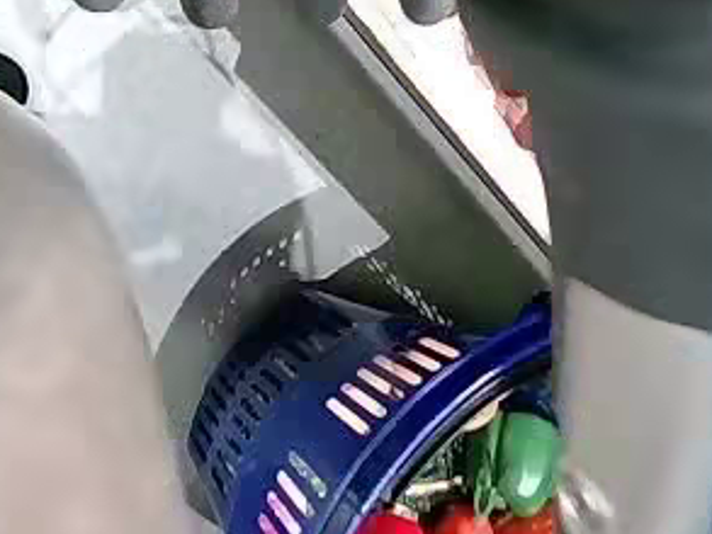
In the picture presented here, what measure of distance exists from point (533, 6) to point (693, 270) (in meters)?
0.023

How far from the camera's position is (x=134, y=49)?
551 mm

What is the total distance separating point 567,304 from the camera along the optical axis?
72mm

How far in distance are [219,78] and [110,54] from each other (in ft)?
0.283

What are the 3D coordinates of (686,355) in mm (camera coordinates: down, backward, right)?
(7, -65, 26)

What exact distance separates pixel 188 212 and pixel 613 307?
562 mm

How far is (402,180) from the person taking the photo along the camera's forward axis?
66.1 cm

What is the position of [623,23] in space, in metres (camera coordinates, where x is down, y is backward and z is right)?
(-0.015, -0.050, 0.017)

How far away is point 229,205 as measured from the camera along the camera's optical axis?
24.40 inches

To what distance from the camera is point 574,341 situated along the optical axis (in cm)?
7.3

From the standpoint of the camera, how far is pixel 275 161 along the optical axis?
622mm

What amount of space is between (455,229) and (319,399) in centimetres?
29.9

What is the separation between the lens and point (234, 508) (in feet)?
1.478

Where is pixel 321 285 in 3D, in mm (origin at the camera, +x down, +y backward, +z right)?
(17, -682, -32)

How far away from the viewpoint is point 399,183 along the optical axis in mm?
663

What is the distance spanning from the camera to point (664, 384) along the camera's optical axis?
68 millimetres

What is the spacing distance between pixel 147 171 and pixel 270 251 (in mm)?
129
